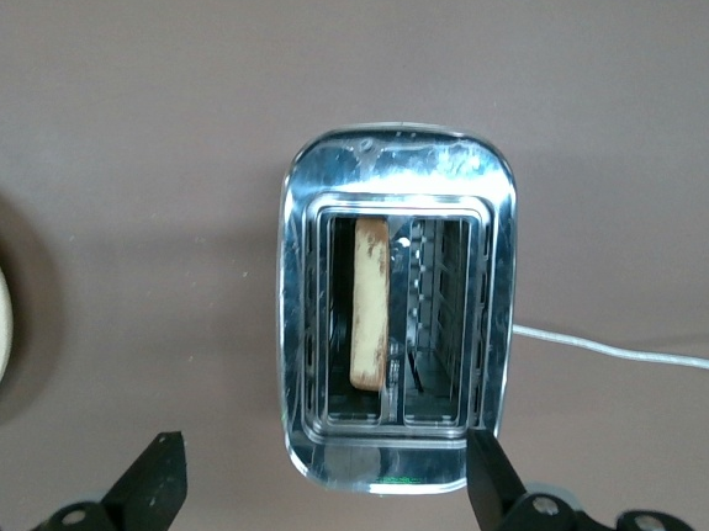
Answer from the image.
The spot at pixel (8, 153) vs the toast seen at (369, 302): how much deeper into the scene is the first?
About 170mm.
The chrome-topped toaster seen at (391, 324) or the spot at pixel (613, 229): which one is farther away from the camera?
The spot at pixel (613, 229).
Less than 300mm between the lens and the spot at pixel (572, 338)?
No.
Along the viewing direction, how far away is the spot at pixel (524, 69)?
About 451mm.
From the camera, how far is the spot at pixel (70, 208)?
About 482mm.
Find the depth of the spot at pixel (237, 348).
About 503mm.
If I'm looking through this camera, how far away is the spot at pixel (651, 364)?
About 495mm.
